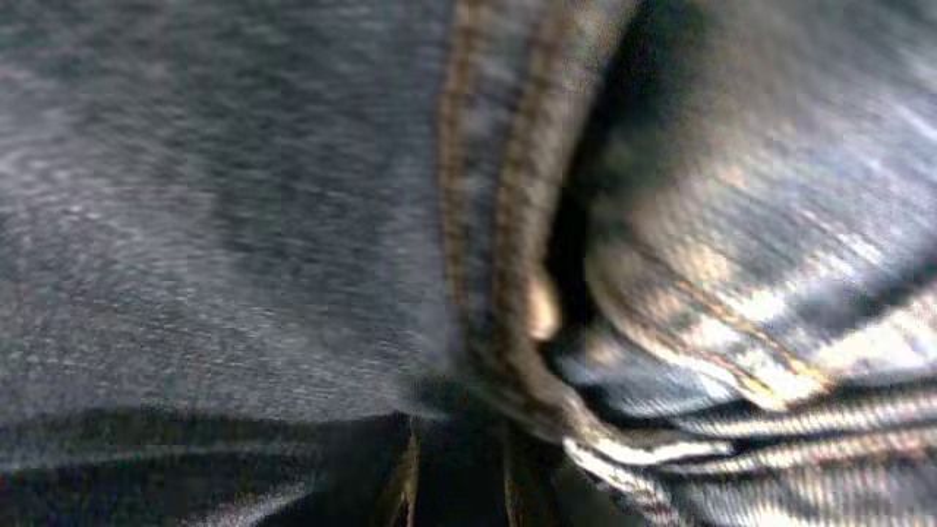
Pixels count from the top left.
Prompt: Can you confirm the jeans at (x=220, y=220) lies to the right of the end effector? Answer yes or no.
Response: No.

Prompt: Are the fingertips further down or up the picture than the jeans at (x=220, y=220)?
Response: Down.

